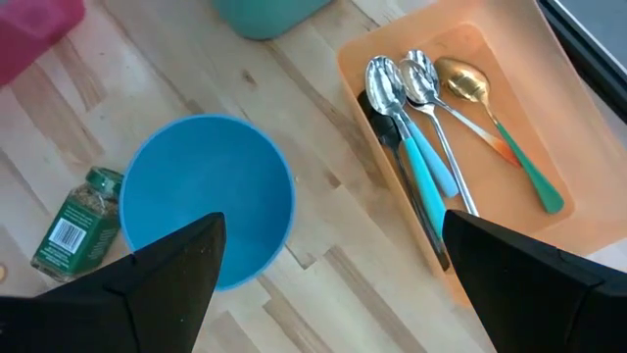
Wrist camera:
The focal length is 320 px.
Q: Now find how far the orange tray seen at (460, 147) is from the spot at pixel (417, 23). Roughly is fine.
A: 13cm
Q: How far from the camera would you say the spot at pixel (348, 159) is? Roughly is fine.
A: 34cm
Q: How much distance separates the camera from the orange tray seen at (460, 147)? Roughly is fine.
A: 34cm
